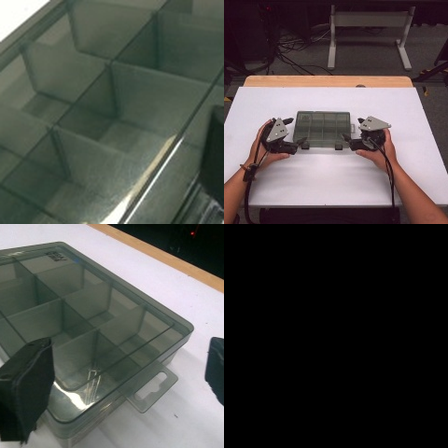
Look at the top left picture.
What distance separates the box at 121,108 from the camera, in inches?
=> 8in
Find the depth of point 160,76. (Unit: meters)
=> 0.17m
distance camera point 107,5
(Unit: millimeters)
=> 222mm
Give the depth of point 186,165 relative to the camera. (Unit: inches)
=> 5in
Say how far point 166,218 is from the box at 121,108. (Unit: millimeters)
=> 95mm
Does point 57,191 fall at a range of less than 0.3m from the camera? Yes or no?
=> yes
